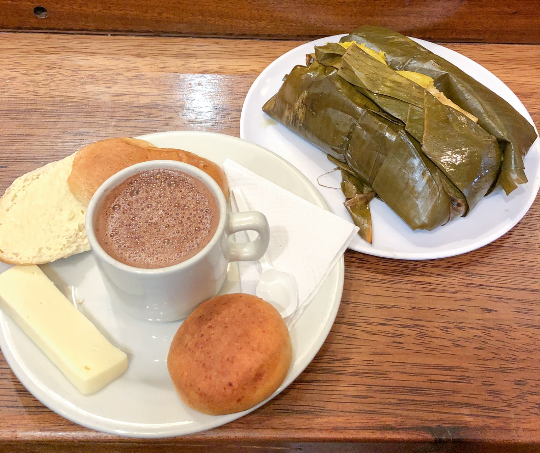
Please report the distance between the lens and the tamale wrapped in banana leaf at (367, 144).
about 42.0 centimetres
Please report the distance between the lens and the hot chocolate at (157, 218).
about 30.1 centimetres
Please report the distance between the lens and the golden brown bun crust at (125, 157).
about 34.9 centimetres
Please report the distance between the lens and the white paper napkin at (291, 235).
about 35.1 centimetres
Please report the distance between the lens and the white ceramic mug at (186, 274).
about 28.3 centimetres
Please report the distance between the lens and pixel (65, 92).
about 48.1 centimetres
